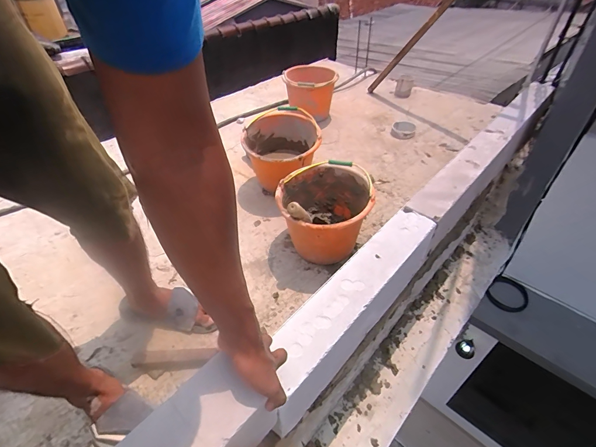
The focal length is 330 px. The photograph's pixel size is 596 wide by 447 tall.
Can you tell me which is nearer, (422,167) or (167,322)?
(167,322)

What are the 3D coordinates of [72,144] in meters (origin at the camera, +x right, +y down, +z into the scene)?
(-0.355, -0.125, 0.518)

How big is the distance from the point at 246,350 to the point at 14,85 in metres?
0.472

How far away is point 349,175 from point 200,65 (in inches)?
34.14

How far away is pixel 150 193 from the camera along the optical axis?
32.0 centimetres

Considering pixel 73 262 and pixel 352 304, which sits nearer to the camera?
pixel 352 304

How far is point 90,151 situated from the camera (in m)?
0.542

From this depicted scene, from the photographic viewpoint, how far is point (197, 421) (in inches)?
17.12

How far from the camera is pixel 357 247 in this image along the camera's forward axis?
1140 millimetres

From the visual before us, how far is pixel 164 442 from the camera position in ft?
1.349

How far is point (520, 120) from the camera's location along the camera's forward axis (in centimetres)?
133.2

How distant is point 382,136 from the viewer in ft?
5.709

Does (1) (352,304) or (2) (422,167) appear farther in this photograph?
(2) (422,167)

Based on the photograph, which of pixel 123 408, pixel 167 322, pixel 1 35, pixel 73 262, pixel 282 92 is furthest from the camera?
pixel 282 92

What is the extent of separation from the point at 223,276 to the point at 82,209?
357mm

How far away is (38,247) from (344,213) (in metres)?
1.130

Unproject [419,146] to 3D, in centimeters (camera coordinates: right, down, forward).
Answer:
(61.8, -39.3, 168.1)

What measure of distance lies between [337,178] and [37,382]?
918 millimetres

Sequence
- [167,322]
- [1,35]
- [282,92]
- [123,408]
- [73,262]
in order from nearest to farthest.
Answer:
[1,35], [123,408], [167,322], [73,262], [282,92]

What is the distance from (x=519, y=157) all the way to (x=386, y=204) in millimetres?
731

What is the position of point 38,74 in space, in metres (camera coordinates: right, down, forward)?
(-0.369, -0.212, 0.468)

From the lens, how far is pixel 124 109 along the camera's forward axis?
28.2cm

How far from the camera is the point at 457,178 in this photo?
1029mm
